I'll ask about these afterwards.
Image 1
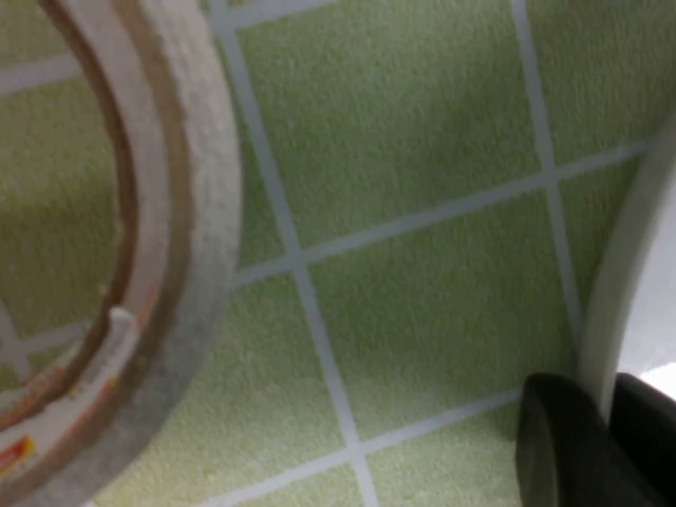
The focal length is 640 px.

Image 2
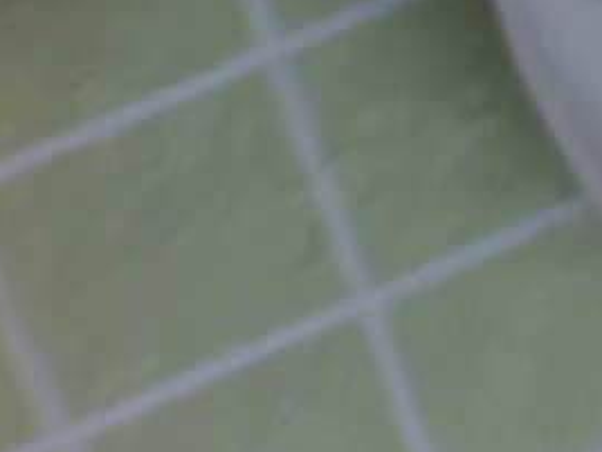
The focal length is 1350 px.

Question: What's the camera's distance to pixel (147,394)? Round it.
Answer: roughly 0.20 m

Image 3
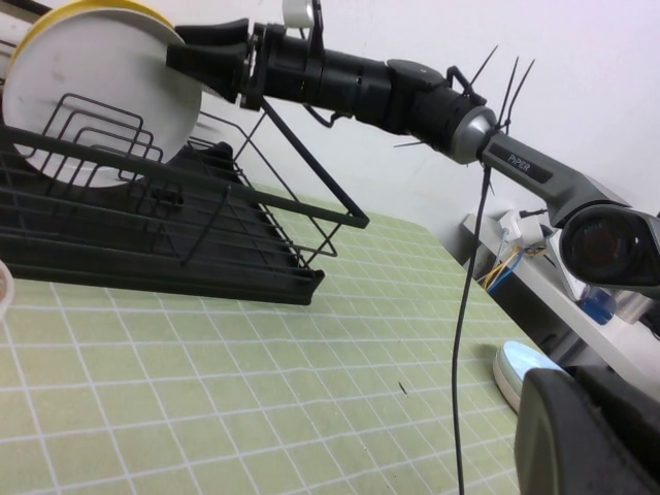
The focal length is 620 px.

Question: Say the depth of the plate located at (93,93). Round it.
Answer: roughly 0.65 m

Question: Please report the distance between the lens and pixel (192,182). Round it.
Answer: roughly 0.55 m

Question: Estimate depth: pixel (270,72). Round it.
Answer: roughly 0.60 m

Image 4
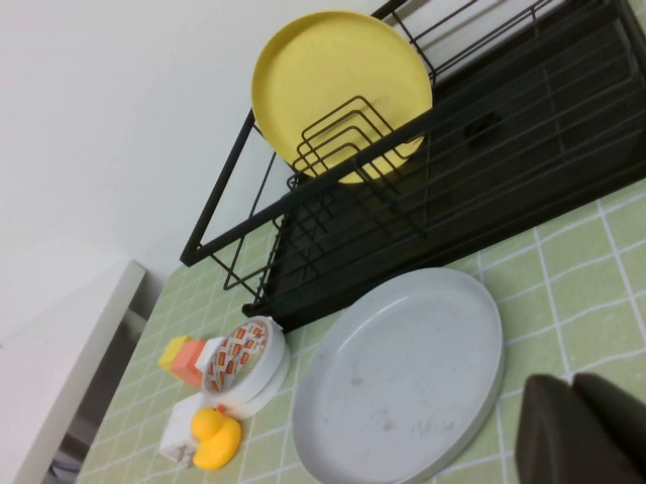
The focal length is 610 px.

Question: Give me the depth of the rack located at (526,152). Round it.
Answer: roughly 0.53 m

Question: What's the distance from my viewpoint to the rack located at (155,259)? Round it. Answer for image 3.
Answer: roughly 0.62 m

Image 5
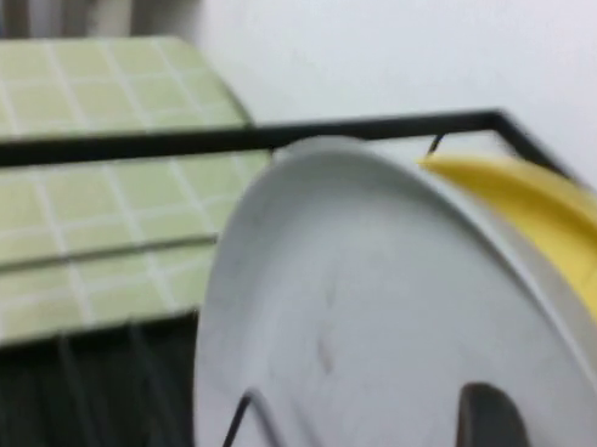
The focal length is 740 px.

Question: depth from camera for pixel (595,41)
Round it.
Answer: roughly 0.31 m

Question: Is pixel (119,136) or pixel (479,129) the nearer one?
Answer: pixel (119,136)

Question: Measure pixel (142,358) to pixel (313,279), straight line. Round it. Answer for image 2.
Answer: roughly 0.03 m

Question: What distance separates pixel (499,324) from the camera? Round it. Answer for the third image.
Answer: roughly 1.09 m

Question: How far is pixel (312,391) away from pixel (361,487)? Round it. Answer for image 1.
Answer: roughly 0.02 m

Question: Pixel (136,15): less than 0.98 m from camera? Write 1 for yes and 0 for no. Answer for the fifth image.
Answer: 1

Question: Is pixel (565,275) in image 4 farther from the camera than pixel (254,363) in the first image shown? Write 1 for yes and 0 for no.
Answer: 1

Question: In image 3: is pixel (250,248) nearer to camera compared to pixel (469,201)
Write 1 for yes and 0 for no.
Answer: 1

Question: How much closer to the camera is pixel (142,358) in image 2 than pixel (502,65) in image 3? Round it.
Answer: 0.97 m

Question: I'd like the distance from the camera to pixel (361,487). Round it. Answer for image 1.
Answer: roughly 0.13 m

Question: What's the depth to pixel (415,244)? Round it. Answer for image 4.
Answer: roughly 0.55 m

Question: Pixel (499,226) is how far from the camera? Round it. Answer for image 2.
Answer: roughly 0.21 m

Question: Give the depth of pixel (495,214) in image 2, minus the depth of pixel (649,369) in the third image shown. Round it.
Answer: -1.04 m

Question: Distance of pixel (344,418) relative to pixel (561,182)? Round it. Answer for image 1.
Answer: roughly 0.06 m

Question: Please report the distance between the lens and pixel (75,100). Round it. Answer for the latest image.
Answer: roughly 0.50 m

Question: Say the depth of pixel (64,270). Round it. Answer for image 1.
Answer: roughly 0.10 m

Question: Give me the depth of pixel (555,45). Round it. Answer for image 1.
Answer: roughly 0.11 m

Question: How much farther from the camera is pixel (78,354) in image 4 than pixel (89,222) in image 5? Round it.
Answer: 0.49 m

